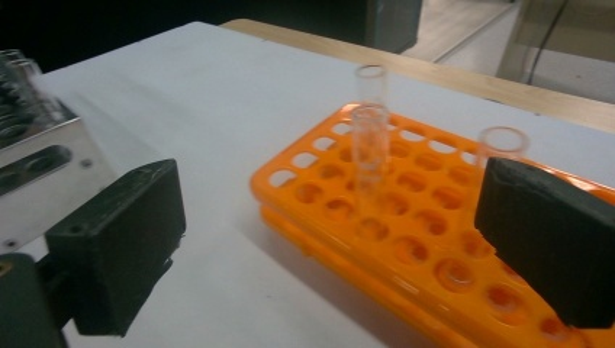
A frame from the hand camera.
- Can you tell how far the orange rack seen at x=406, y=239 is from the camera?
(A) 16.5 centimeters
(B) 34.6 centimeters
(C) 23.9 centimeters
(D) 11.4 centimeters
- A
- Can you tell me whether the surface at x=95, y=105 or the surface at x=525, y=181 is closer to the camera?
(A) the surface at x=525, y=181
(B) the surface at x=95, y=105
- A
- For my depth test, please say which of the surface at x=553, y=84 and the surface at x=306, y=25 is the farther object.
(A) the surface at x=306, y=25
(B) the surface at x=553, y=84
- B
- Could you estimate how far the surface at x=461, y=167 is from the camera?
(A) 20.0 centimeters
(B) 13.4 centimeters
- A
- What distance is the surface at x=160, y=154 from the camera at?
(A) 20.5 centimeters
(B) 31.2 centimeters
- B
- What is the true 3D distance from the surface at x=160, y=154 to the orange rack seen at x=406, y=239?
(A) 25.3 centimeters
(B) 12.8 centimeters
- A
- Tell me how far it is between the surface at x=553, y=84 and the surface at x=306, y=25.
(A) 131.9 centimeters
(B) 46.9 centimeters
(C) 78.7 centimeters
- A
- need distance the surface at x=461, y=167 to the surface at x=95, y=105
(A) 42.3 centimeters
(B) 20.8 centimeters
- A
